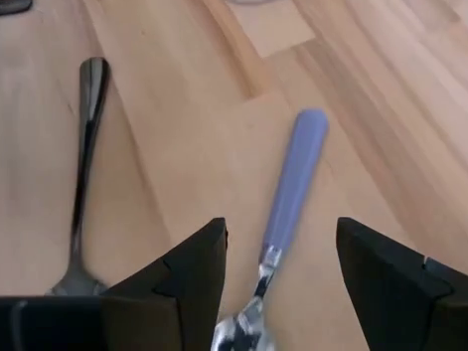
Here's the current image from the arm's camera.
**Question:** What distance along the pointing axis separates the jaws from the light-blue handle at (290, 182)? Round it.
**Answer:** Around 7 centimetres forward.

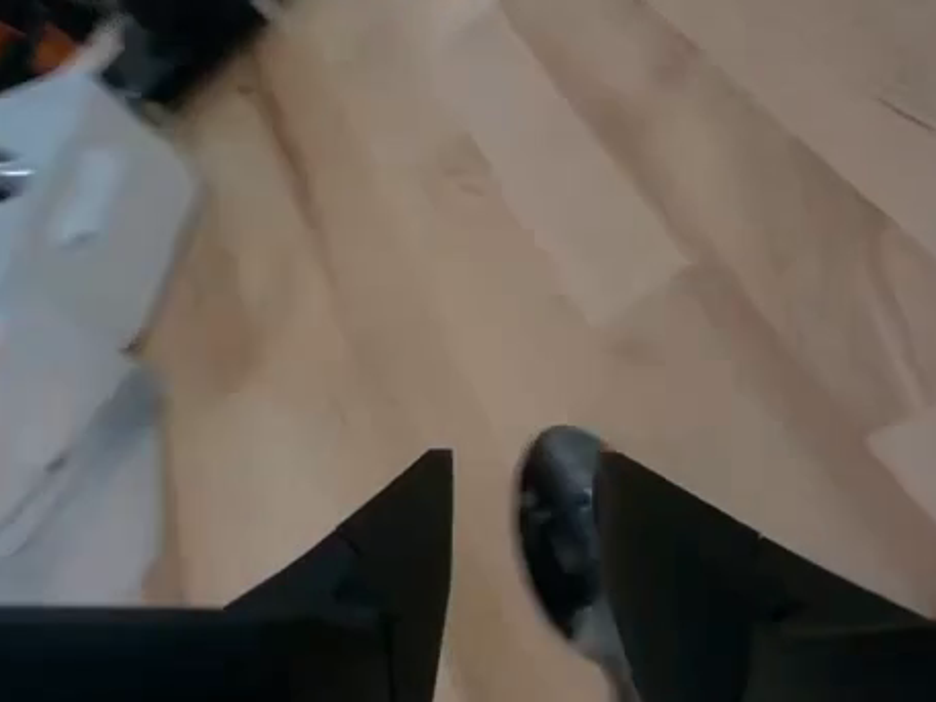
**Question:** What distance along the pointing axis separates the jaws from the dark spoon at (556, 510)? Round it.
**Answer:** Around 7 centimetres forward.

